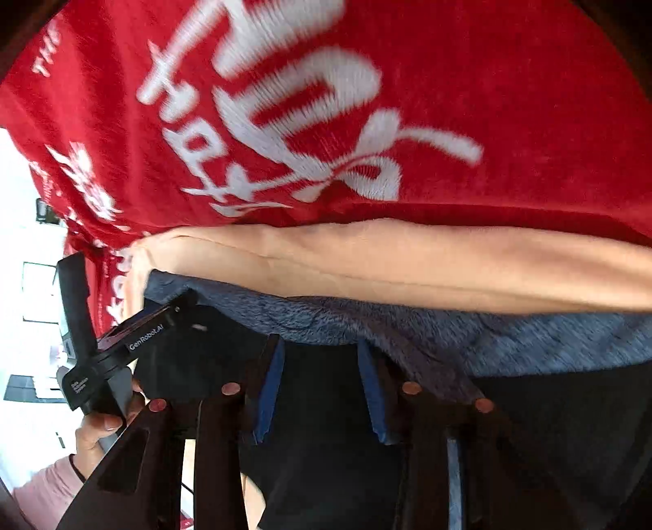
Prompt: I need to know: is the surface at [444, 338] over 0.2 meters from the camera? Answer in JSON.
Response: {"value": false}

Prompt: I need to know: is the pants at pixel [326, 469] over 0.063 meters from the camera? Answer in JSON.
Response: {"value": true}

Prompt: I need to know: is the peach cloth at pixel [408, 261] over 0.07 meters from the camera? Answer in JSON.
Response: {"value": true}

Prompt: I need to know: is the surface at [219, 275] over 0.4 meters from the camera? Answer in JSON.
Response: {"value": false}

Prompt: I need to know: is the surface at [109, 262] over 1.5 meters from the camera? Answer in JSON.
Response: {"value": false}

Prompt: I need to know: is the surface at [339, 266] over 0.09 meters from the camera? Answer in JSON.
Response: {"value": true}

